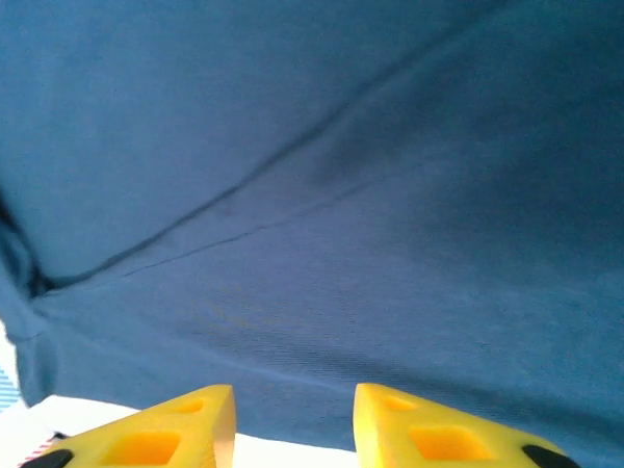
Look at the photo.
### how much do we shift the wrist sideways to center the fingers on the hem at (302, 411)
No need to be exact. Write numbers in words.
Right: six millimetres.

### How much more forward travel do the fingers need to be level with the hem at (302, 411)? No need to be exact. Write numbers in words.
Eighty millimetres.

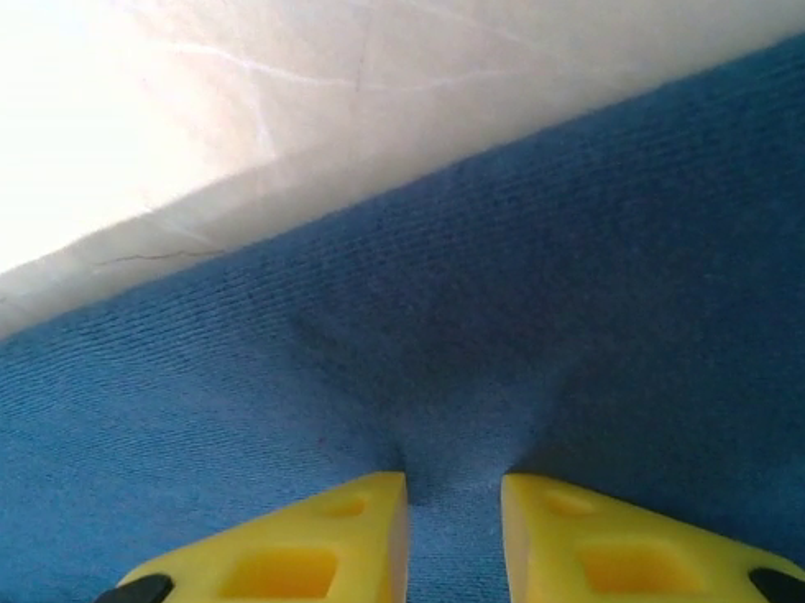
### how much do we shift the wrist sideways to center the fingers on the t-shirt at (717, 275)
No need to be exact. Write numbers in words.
Right: twenty-four millimetres.

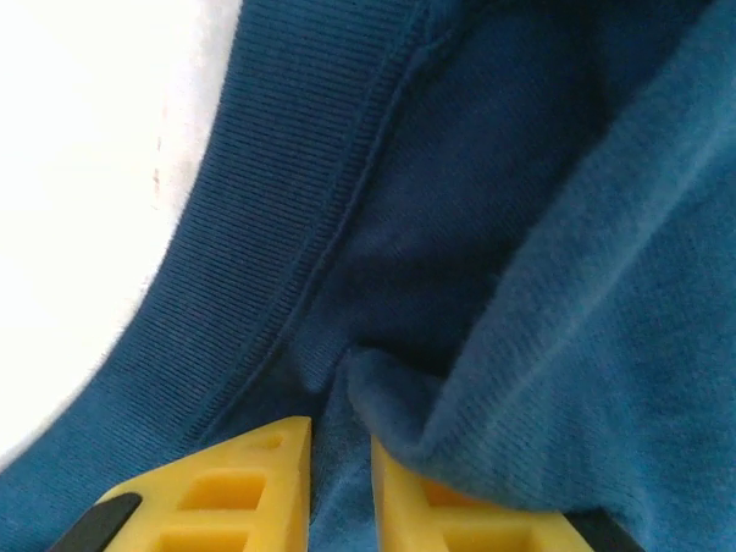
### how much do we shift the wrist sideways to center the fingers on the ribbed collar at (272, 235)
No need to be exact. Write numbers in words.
Left: eleven millimetres.

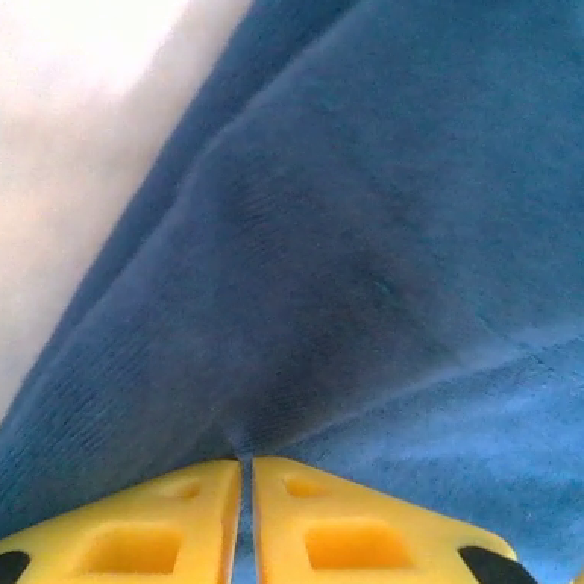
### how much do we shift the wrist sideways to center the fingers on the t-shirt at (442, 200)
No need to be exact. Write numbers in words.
Right: twenty-nine millimetres.

